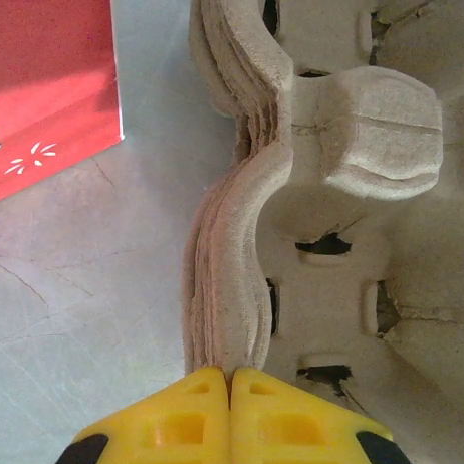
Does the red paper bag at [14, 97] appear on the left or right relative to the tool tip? Left.
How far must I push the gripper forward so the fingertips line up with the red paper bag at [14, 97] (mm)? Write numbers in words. Twenty-nine millimetres.
